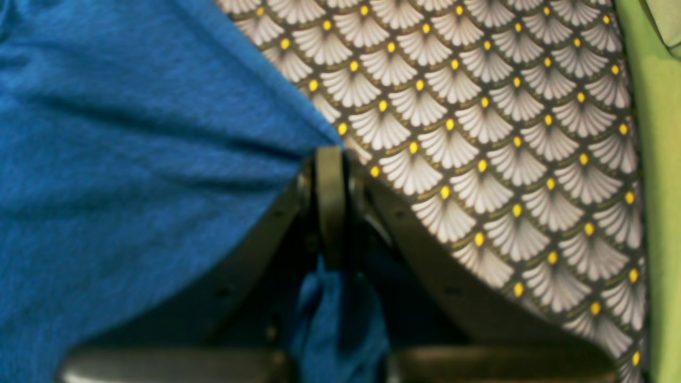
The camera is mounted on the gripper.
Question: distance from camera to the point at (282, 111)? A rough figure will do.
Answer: 136 millimetres.

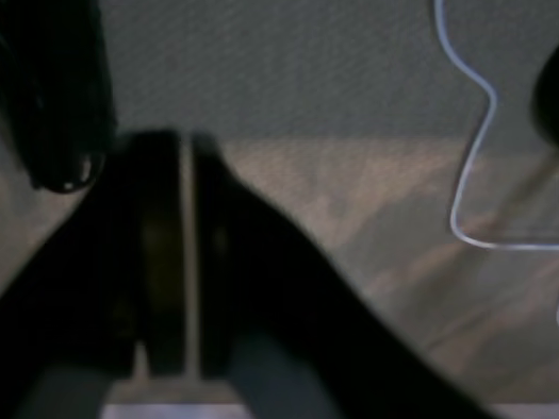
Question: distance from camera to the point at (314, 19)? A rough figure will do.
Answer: 641 millimetres.

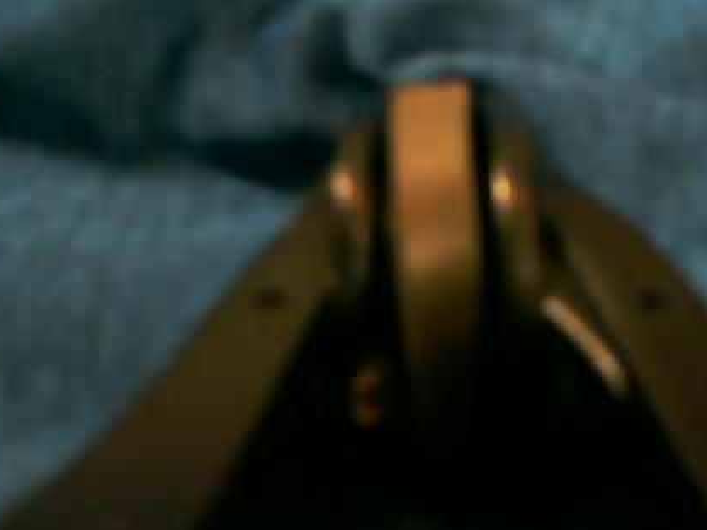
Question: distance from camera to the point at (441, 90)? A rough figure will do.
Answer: 98 millimetres.

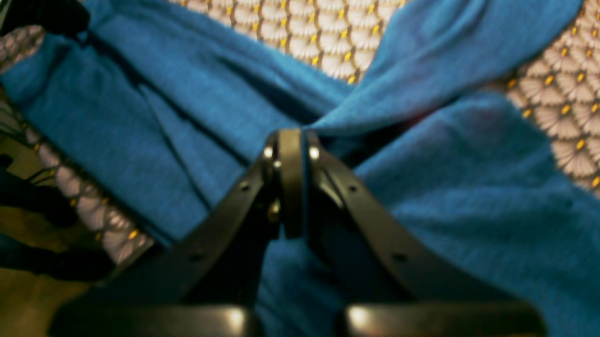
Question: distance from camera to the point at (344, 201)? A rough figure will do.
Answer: 77 millimetres.

